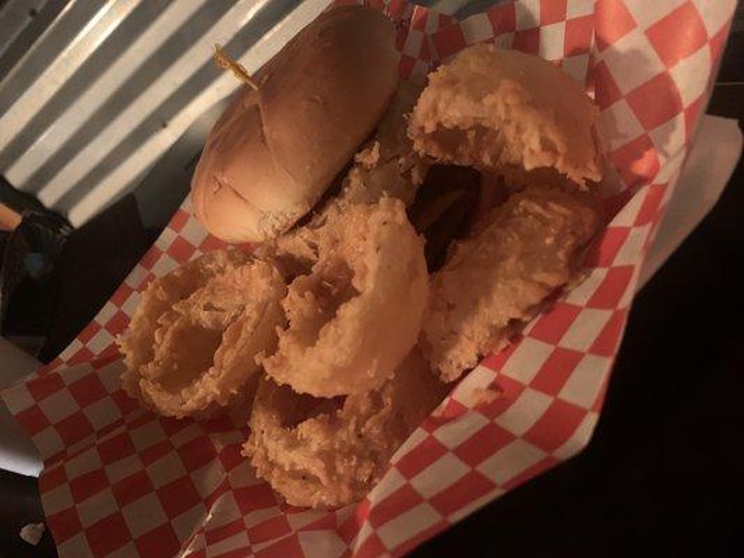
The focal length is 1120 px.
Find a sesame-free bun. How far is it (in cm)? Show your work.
Pixel: (295, 126)
Endpoints: (211, 232), (384, 17)
Size in pixels = √((384 − 211)² + (232 − 17)²) = 276 px
Physical size ≈ 12.1 cm
Distance from the camera = focal length × physical size / size in pixels = 1120 × 12.1 / 276 = 49.1 cm
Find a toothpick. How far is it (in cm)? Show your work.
Pixel: (233, 67)
Endpoints: (215, 50), (257, 88)
Size in pixels = √((257 − 215)² + (88 − 50)²) = 57 px
Physical size ≈ 2.6 cm
Distance from the camera = focal length × physical size / size in pixels = 1120 × 2.6 / 57 = 51.1 cm
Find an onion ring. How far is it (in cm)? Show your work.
Pixel: (353, 303)
Endpoints: (311, 394), (401, 202)
Size in pixels = √((401 − 311)² + (394 − 202)²) = 212 px
Physical size ≈ 7.9 cm
Distance from the camera = focal length × physical size / size in pixels = 1120 × 7.9 / 212 = 41.7 cm
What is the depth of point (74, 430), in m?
0.53
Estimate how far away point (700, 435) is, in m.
0.39
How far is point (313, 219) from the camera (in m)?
0.50
